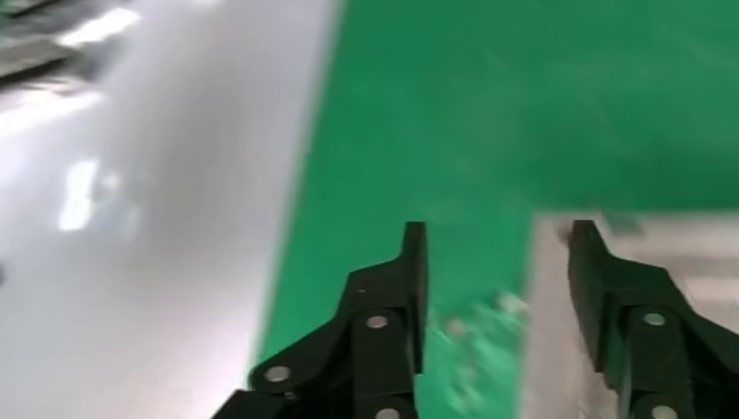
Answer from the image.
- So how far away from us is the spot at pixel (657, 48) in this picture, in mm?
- The camera sees the spot at pixel (657, 48) at a depth of 231 millimetres.
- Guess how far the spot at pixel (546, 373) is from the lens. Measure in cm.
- Relative to the camera, the spot at pixel (546, 373) sits at a depth of 19.2 centimetres.
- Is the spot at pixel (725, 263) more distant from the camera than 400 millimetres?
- no
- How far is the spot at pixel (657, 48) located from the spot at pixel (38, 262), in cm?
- Taking depth into account, the spot at pixel (657, 48) and the spot at pixel (38, 262) are 47.8 centimetres apart.
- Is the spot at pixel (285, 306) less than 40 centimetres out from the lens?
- yes
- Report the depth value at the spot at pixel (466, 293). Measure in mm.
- From the viewpoint of this photo, the spot at pixel (466, 293) is 227 millimetres away.
